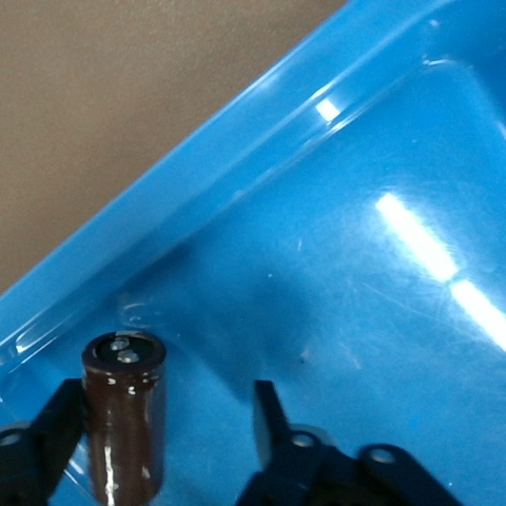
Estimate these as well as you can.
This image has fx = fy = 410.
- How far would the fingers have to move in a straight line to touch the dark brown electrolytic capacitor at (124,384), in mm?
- 52 mm
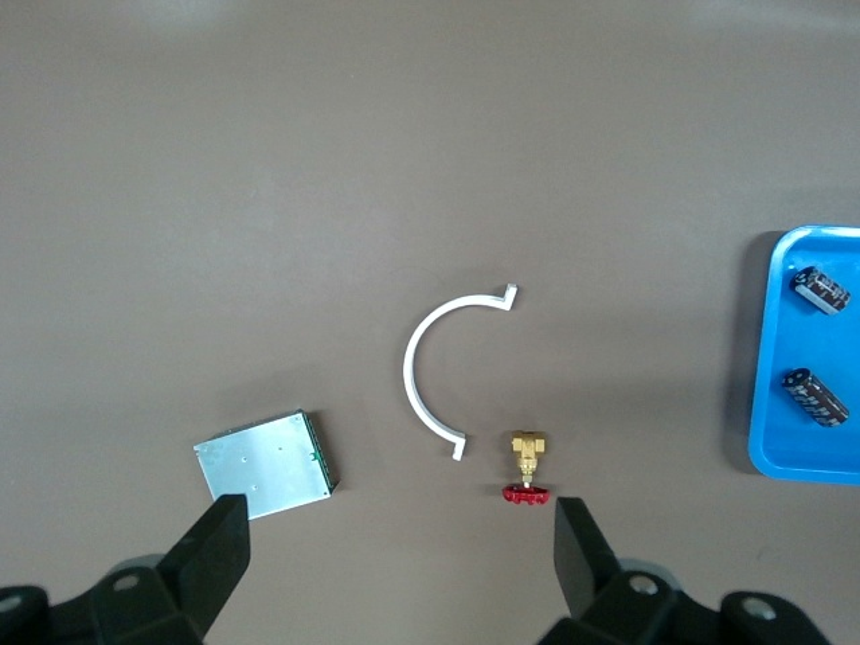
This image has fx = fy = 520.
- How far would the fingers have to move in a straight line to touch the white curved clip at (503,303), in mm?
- 398 mm
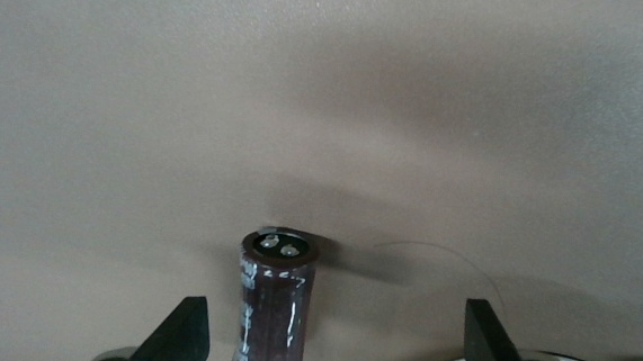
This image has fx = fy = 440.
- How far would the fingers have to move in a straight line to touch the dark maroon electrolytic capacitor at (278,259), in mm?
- 33 mm
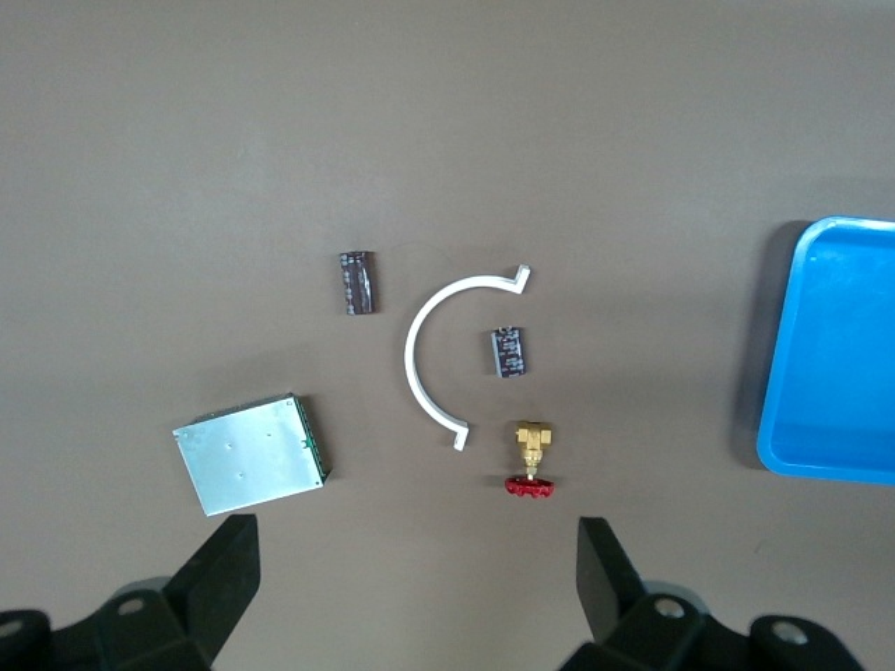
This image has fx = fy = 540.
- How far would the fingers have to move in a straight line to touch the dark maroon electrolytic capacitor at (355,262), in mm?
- 397 mm
